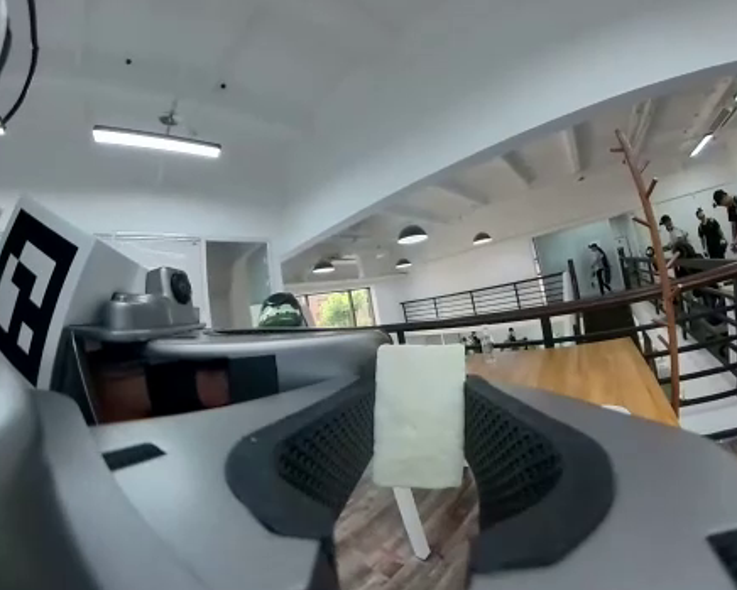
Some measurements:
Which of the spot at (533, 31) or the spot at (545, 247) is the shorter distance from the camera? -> spot at (533, 31)
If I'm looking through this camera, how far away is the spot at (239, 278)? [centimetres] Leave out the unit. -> 391
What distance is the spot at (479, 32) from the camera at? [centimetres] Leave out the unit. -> 126
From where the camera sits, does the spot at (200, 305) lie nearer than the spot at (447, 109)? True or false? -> false
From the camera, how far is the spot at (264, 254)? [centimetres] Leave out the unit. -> 361
